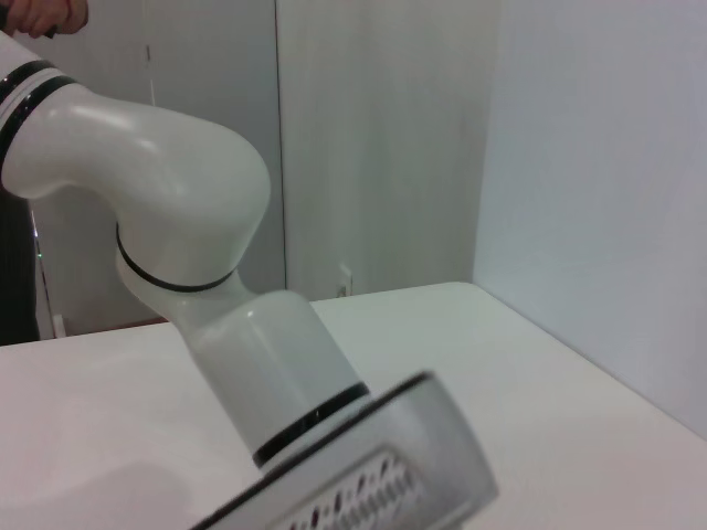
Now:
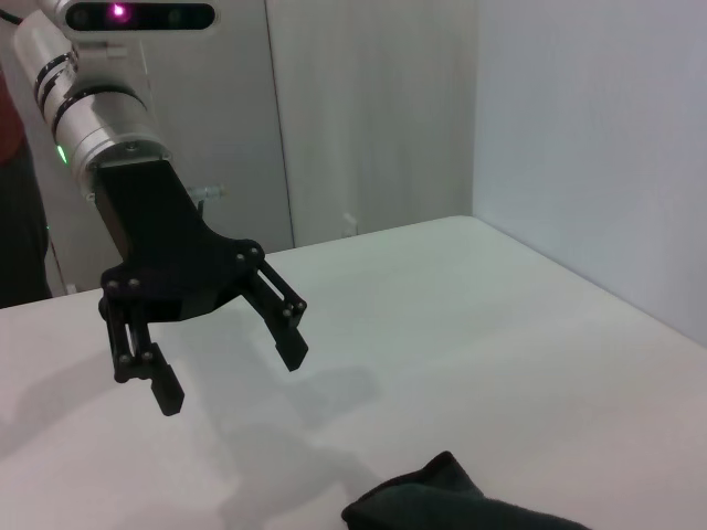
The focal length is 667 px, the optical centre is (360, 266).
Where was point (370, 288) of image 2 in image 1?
[370, 352]
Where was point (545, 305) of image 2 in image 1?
[545, 383]
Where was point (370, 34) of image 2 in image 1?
[381, 94]
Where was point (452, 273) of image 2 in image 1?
[453, 342]
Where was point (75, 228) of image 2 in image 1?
[69, 258]
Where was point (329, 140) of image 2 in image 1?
[331, 191]
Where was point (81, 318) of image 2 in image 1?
[75, 363]
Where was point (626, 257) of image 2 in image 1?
[629, 342]
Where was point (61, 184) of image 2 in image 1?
[59, 214]
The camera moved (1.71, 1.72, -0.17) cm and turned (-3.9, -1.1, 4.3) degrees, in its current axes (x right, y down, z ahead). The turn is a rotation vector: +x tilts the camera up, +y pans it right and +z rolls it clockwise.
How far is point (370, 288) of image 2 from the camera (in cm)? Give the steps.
Match in image 1: (370, 352)
Lens distortion: small
Corrected for the turn = (370, 352) rotated by (3.9, 1.1, -4.3) degrees = (387, 305)
Parallax in x = 387 - 370 = 17 px
Pixels from centre = 387 - 360 = 27 px
Depth = (focal length * move right - pixels from centre * move ahead) / parallax = (667 * 1.71 - 27 * (-0.17)) / 17 = (1140.57 - (-4.59)) / 17 = 1145.16 / 17 = 67.4 cm
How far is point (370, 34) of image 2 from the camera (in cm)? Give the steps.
Match in image 1: (381, 94)
Lens distortion: small
Corrected for the turn = (381, 94) rotated by (3.9, 1.1, -4.3) degrees = (379, 43)
Parallax in x = 379 - 370 = 9 px, too small to triangulate
Depth by eye ~ 137.0 cm
